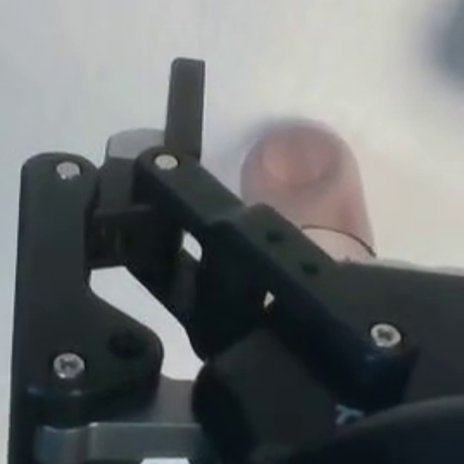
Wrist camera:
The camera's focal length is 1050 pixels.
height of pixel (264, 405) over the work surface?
0.379m.
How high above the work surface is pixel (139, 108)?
0.000m.
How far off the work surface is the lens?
0.466m.
